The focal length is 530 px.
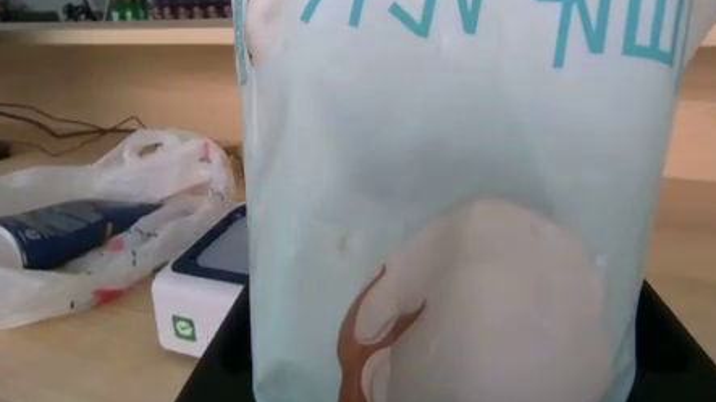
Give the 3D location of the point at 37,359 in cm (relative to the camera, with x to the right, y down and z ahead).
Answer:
(-22.6, 11.3, 38.0)

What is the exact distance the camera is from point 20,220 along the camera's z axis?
1.549 feet

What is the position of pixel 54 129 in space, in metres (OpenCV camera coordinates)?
(-0.480, -0.111, 0.872)

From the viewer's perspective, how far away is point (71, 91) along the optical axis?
84.0cm

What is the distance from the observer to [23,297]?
38.2 cm

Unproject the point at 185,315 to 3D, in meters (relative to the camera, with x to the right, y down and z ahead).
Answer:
(-0.110, 0.074, 0.339)

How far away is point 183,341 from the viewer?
34.8 centimetres

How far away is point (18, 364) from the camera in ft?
1.230

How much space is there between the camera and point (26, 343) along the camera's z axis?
39.8 cm

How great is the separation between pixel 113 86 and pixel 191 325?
58.3cm

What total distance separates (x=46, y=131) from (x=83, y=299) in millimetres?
583

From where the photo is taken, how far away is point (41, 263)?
45.8 centimetres

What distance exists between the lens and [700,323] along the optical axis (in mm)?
387

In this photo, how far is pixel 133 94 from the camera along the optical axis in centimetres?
79.2
